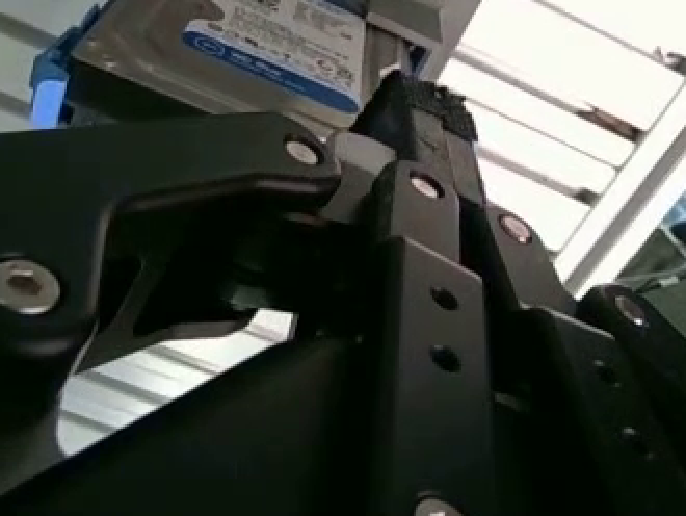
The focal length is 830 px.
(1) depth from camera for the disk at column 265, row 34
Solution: 27.2 cm
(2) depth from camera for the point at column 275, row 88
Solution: 24.6 cm
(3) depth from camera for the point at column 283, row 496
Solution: 7.1 cm
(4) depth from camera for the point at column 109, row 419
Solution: 52.5 cm
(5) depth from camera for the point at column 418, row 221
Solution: 11.2 cm
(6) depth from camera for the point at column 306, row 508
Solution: 7.1 cm
